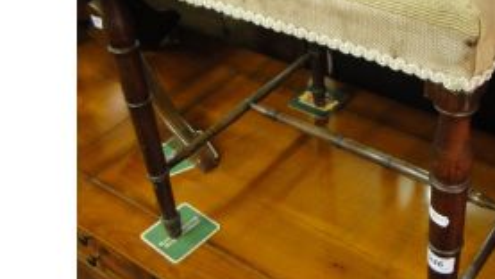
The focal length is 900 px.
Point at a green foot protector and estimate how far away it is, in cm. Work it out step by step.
Pixel: (186, 238)
Endpoints: (151, 245), (215, 222)
Size in pixels = sqrt((215 - 151)**2 + (245 - 222)**2) = 68 px
True size ~ 10.3 cm
Distance = focal length * true size / size in pixels = 900 * 10.3 / 68 = 136.3 cm
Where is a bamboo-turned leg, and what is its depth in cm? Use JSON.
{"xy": [447, 220], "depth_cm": 93.3}
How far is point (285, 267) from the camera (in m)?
1.30
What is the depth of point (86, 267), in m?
1.43
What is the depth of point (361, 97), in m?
1.67
